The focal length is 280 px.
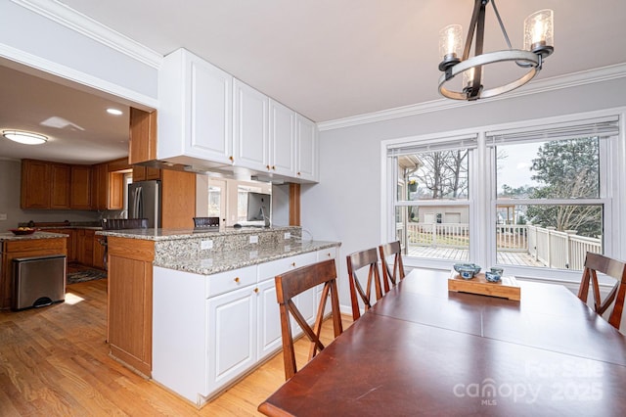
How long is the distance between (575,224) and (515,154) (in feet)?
2.59

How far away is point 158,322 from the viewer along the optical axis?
6.38ft

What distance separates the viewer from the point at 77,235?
6.10m

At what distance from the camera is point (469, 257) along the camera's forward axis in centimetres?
277

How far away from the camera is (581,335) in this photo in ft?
3.46

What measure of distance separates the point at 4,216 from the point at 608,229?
9.20 m

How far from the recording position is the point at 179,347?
183cm

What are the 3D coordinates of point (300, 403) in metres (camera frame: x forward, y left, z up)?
(0.65, 0.03, -0.46)

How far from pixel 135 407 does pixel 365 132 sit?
3.19 m

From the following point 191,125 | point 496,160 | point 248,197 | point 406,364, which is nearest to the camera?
point 406,364

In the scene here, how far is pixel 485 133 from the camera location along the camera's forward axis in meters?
2.67

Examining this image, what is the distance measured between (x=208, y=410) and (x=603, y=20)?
3404mm

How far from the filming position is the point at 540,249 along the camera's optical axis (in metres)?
2.55

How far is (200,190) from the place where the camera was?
4.38 meters

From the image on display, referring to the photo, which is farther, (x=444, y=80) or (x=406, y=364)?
(x=444, y=80)

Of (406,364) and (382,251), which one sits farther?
(382,251)

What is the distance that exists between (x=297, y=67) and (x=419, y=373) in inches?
86.6

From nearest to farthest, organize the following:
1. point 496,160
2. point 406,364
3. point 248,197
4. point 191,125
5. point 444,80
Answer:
point 406,364 → point 444,80 → point 191,125 → point 496,160 → point 248,197

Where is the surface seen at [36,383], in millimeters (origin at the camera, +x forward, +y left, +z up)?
(1976, 1985, -1254)

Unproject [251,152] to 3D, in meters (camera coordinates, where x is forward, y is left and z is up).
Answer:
(2.55, 0.57, 0.52)

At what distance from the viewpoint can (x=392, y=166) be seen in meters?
3.18

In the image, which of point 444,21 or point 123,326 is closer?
point 444,21

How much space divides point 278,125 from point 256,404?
2.42m
